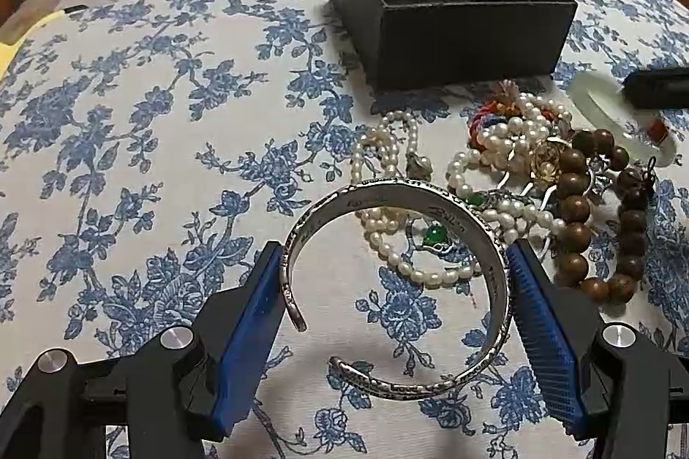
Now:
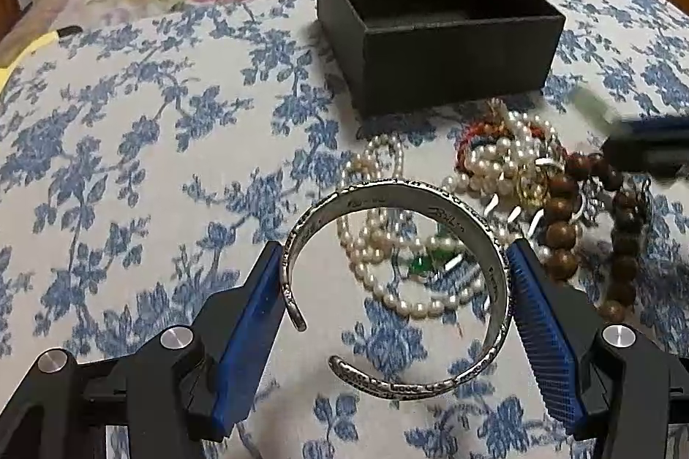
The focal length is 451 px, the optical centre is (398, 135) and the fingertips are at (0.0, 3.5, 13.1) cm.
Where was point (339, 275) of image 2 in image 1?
[351, 250]
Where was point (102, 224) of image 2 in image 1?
[112, 190]
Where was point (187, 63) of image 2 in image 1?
[201, 37]
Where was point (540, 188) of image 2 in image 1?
[550, 165]
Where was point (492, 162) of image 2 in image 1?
[504, 139]
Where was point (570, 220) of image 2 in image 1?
[582, 194]
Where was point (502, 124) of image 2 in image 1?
[513, 104]
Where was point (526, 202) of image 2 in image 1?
[538, 178]
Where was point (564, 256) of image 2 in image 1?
[578, 228]
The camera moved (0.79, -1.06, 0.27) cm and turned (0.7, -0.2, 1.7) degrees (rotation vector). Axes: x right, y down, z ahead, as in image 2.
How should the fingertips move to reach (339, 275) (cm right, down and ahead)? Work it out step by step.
In image 1: (351, 250)
Lens distortion: too large to triangulate
Estimated depth ~ 18.2 cm
Right of the camera ~ -2.5 cm
Down from the camera ~ 5.9 cm
Offset = (right, down, depth) - fingertips = (-2.5, 5.9, 18.2) - (0.0, 3.5, 13.1) = (-2.5, 2.4, 5.1) cm
Is that point where the fingertips would close? no
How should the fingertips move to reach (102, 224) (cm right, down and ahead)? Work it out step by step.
In image 1: (112, 190)
Lens distortion: too large to triangulate
Estimated depth ~ 18.3 cm
Right of the camera ~ -14.5 cm
Down from the camera ~ 4.4 cm
Offset = (right, down, depth) - fingertips = (-14.5, 4.4, 18.3) - (0.0, 3.5, 13.1) = (-14.5, 0.9, 5.2) cm
Is that point where the fingertips would close? no
